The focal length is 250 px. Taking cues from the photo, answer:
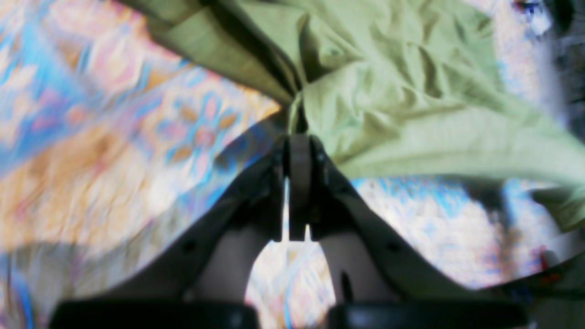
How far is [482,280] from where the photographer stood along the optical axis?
42.3 centimetres

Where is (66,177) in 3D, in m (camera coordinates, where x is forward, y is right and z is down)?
(0.142, -0.134, 0.006)

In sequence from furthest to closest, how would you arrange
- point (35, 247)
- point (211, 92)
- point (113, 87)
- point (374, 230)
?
point (211, 92), point (113, 87), point (35, 247), point (374, 230)

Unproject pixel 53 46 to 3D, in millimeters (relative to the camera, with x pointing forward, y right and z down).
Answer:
(146, -146, -72)

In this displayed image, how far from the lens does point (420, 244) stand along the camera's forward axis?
12.97 inches

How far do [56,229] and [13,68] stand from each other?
0.093 metres

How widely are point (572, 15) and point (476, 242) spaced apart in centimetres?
113.0

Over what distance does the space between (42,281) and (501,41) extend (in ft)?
2.840

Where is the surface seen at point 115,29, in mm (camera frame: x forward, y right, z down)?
(165, -122, -92)

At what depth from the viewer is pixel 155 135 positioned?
0.557ft

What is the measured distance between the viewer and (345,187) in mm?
88

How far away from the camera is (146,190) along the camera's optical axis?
163 millimetres

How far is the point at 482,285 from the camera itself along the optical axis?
421mm

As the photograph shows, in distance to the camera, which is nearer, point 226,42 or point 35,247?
point 35,247

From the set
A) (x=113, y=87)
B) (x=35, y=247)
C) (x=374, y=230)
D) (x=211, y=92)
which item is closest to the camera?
(x=374, y=230)

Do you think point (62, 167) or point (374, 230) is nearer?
point (374, 230)

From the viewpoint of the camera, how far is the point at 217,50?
0.654 ft

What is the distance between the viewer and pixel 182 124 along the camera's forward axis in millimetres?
180

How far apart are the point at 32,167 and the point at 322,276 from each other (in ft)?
0.729

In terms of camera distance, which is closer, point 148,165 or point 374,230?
point 374,230

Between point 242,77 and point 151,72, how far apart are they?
0.216ft

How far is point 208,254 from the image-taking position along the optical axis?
0.060 metres

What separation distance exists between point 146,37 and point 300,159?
0.515 feet
